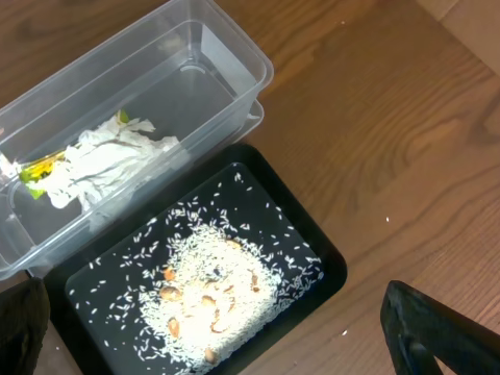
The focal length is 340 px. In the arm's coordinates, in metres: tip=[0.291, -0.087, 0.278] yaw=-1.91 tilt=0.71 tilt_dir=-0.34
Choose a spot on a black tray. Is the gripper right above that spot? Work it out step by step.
Black tray: pixel (270, 209)
Spot straight below the gripper: (211, 291)
Error right in the picture ≈ 0.068 m
Error up in the picture ≈ 0.092 m
Picture right, in the arm's axes = (cos(yaw), sin(yaw)) = (cos(-1.91), sin(-1.91)) = (-0.333, -0.943)
Picture up, in the arm's axes = (-sin(yaw), cos(yaw)) = (0.943, -0.333)
Move = error right * picture right + error up * picture up = 0.068 * (-0.333, -0.943) + 0.092 * (0.943, -0.333) = (0.064, -0.095) m
Goal = tip + move = (0.291, -0.087) + (0.064, -0.095) = (0.355, -0.182) m
Distance to move = sqrt(0.064^2 + (-0.095)^2) = 0.115 m
Lined up (within 0.02 m)? 0.115 >= 0.02, so no
